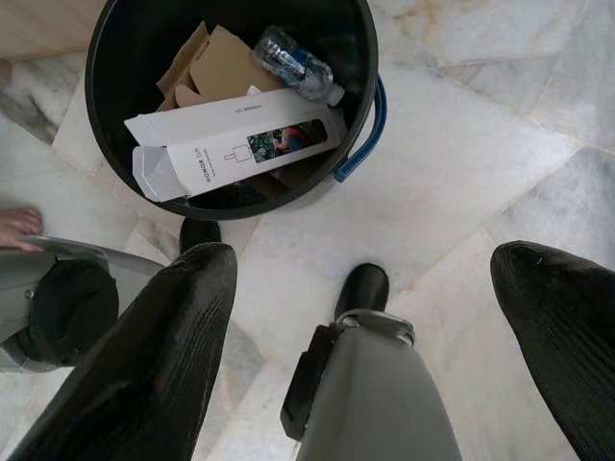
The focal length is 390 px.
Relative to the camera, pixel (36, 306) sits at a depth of 26.0 cm.
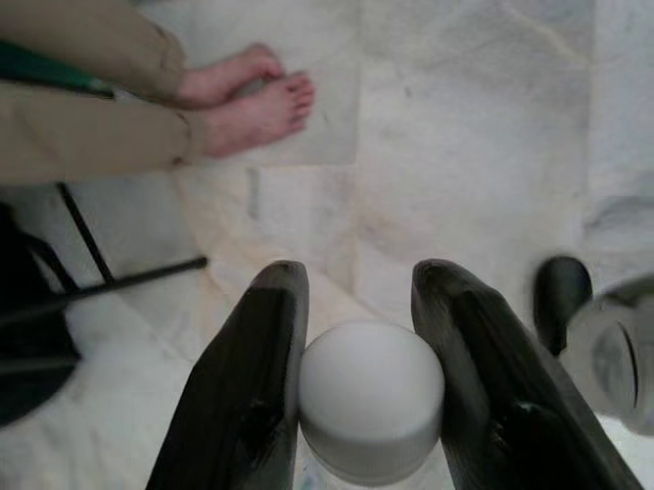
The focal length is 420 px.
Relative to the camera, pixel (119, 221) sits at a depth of 89.8 cm.
